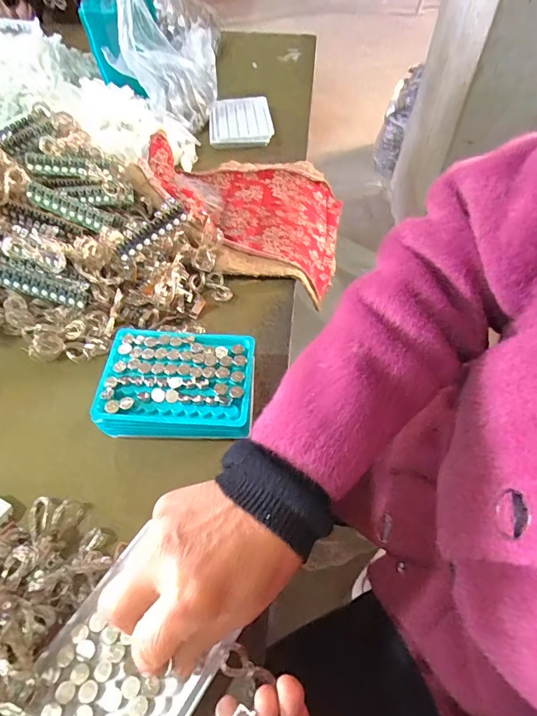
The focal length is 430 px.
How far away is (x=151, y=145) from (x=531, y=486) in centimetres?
59.7

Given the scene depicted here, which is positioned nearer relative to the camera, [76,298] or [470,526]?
[470,526]

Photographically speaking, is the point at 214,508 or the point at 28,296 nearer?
the point at 214,508

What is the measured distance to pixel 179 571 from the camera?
0.218 m

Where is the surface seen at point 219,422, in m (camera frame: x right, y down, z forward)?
(-0.041, 0.055, 0.361)

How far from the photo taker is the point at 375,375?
0.271 metres

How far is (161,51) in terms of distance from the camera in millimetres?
629

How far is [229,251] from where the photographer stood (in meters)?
0.515

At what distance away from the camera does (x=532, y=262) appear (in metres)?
0.249

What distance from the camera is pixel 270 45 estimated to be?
3.047 ft

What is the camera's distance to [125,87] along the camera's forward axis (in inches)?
28.13

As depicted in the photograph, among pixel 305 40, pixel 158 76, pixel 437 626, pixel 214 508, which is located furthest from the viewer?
pixel 305 40

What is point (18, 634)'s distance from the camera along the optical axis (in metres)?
0.267

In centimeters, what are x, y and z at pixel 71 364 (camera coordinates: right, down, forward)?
(-20.3, 0.7, 44.1)

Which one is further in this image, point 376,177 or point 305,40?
point 376,177

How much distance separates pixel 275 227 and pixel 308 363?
322 millimetres

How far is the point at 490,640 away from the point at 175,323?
1.243ft

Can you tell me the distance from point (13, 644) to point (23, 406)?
21.4 cm

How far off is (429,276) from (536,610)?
202mm

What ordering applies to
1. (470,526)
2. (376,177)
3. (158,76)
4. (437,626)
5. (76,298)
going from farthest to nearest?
(376,177) > (158,76) > (76,298) > (437,626) > (470,526)

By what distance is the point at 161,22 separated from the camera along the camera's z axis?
843 millimetres

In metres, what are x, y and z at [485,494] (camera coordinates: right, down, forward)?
(0.136, 0.086, 0.269)
